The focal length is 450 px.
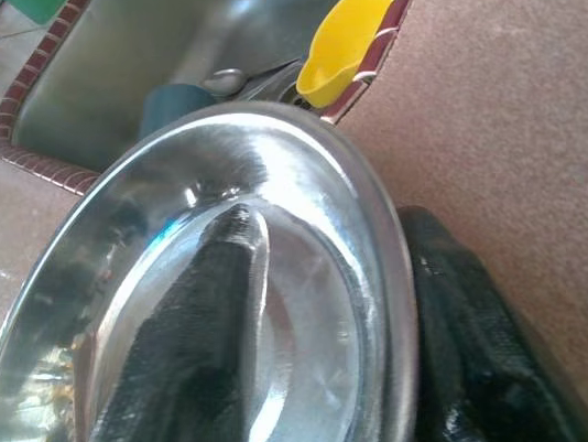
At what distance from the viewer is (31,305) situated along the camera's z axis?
0.537 ft

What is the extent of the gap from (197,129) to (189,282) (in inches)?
3.26

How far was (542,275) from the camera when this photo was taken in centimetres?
9.3

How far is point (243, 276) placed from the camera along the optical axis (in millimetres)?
75

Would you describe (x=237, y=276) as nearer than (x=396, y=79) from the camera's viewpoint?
Yes

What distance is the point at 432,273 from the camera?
8.0 cm

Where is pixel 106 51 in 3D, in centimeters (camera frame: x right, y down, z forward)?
(-20.2, -18.2, 46.3)

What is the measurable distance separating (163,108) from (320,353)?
0.350m

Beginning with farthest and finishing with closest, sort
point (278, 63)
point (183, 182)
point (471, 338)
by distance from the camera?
point (278, 63) → point (183, 182) → point (471, 338)

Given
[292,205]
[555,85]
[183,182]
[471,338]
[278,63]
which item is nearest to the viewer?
[471,338]

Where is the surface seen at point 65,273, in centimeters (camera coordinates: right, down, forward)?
(-8.8, 2.0, 16.9)

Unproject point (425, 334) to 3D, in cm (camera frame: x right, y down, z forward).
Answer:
(2.0, 1.8, 7.0)

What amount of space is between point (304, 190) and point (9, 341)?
124mm

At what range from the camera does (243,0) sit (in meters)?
0.512

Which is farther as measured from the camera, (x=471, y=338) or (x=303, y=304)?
(x=303, y=304)

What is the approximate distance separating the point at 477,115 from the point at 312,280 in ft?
0.207

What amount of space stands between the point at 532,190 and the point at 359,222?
44 mm

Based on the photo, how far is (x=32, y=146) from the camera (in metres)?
0.409

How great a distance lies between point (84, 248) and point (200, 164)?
2.34 inches

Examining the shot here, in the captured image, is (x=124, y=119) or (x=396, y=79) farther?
(x=124, y=119)

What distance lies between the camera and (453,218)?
110mm

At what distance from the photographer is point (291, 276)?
5.14 inches

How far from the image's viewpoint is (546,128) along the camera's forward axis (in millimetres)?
106
